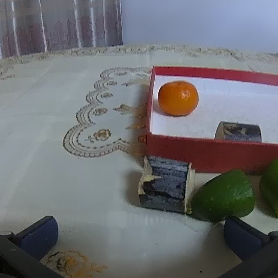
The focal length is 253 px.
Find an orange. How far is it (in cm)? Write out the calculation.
Location: (178, 99)
Edge pixels: (176, 80), (179, 116)
Size in the image = √((179 - 176)² + (116 - 80)²) = 36 px
True size ≈ 3.9 cm
Distance = focal length · true size / size in the image = 253 · 3.9 / 36 = 27.4 cm
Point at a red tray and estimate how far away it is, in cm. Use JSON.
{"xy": [267, 156], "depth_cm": 17.8}
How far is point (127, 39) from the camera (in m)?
1.25
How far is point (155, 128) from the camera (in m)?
0.25
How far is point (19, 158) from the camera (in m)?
0.22
